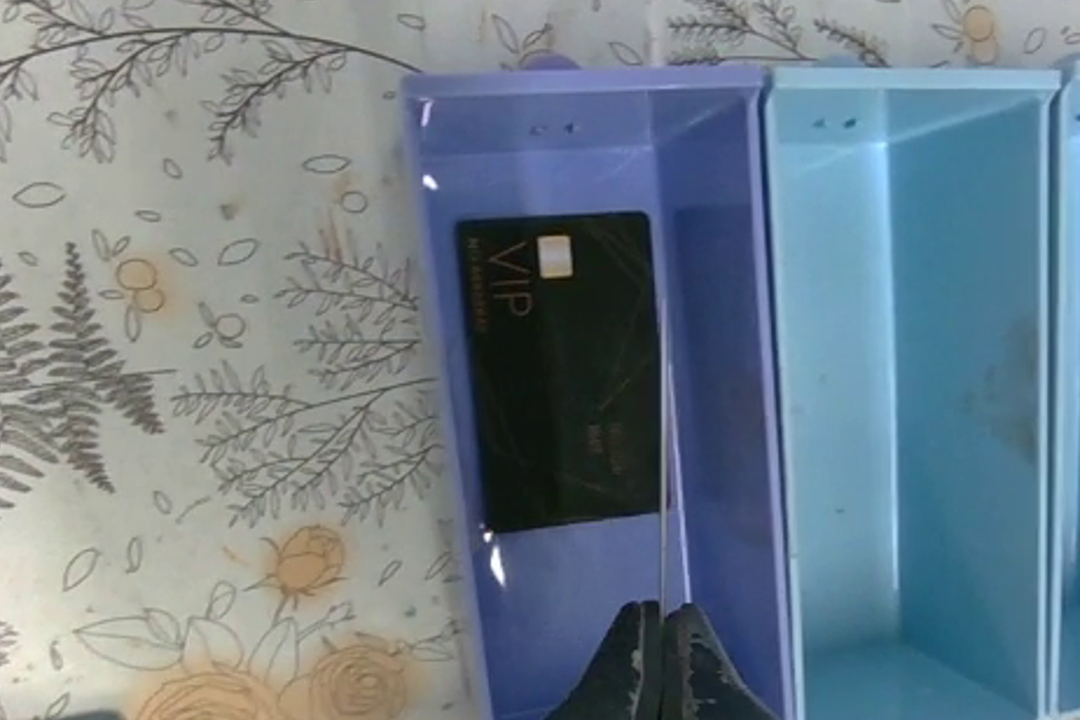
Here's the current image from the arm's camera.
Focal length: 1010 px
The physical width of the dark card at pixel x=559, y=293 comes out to 52 millimeters.
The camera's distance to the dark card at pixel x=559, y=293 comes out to 277 millimeters.
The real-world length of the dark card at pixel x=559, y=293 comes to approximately 84 millimeters.
